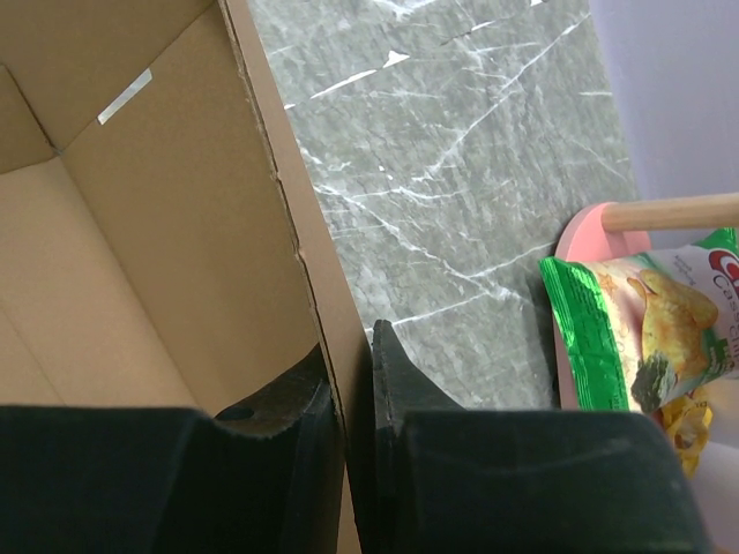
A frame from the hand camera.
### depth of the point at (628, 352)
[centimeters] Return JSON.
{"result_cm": 39.2}

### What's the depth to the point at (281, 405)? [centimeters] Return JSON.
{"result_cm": 7.9}

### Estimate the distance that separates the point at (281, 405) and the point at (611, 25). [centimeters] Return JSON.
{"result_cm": 59.7}

